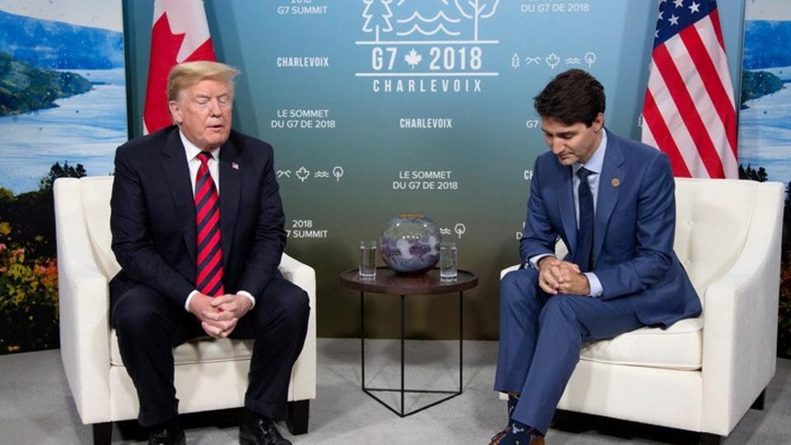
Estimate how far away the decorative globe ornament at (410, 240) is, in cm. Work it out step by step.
Endpoints: (379, 242), (441, 242)
Actual span ≈ 24.9 cm
Span in the image = 441 - 379 = 62 px
Focal length ≈ 930 px
Distance from the camera = focal length * actual span / span in the image = 930 * 24.9 / 62 = 373.5 cm
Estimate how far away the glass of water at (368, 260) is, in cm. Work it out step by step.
Endpoints: (368, 241), (367, 278)
Actual span ≈ 14.9 cm
Span in the image = sqrt((368 - 367)^2 + (278 - 241)^2) = 37 px
Distance from the camera = focal length * actual span / span in the image = 930 * 14.9 / 37 = 374.5 cm
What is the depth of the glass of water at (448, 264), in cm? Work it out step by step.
Endpoints: (448, 242), (448, 281)
Actual span ≈ 15.3 cm
Span in the image = 281 - 242 = 39 px
Distance from the camera = focal length * actual span / span in the image = 930 * 15.3 / 39 = 364.8 cm
